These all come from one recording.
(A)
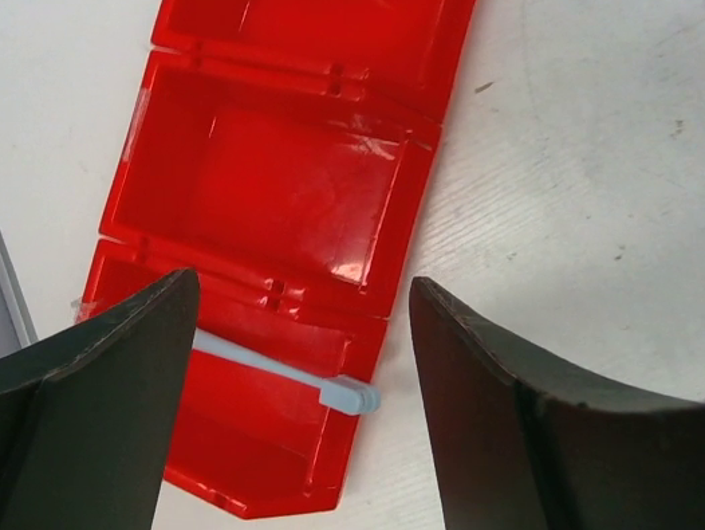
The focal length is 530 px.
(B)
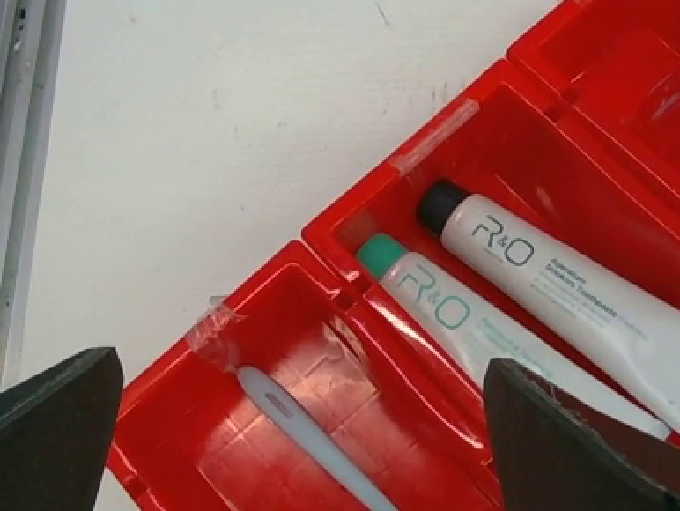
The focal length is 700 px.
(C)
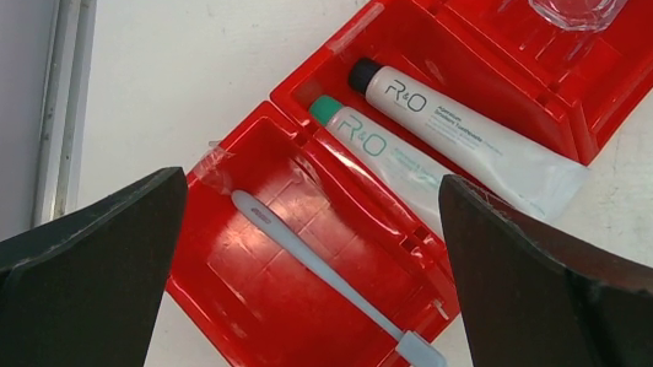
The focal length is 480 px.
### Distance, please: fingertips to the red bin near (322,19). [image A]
10.7 inches.

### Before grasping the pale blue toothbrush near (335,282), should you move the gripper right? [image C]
Yep.

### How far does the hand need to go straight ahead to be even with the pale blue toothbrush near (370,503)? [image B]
1.6 inches.

